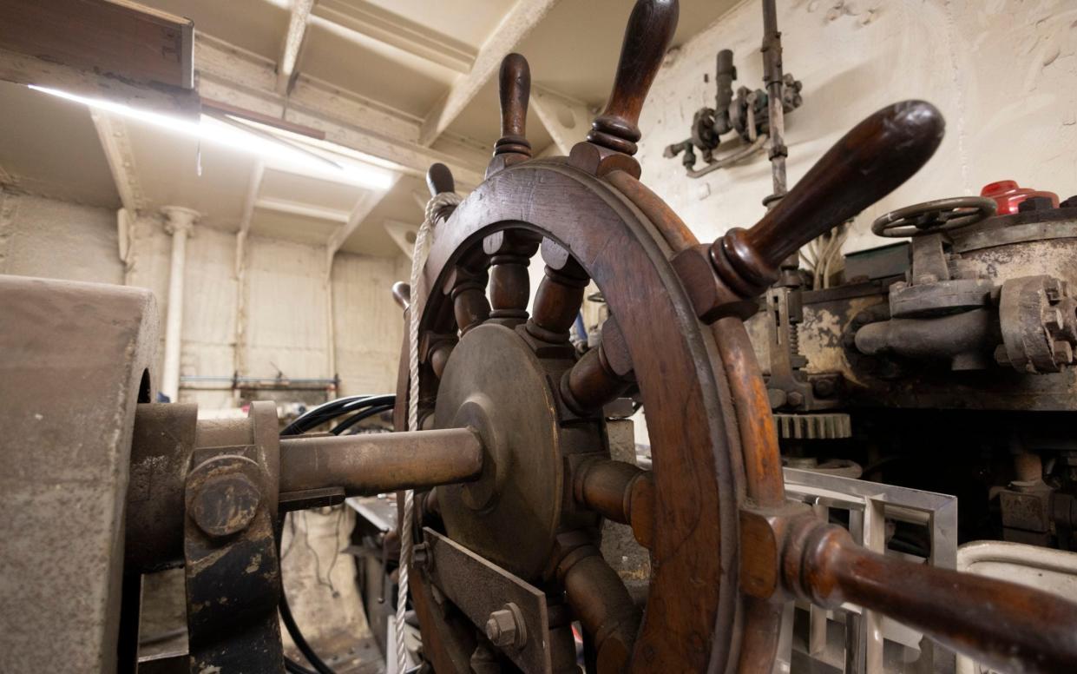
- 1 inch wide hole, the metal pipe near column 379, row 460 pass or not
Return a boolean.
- false
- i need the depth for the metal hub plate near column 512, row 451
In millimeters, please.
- Estimated at 776 millimeters.
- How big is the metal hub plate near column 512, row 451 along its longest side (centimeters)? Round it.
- Somewhere around 32 centimeters.
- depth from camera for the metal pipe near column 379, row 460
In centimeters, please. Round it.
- About 73 centimeters.
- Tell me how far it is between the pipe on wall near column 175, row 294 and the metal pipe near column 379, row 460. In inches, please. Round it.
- I'd say 125 inches.
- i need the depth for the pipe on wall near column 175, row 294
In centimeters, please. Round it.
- Approximately 333 centimeters.
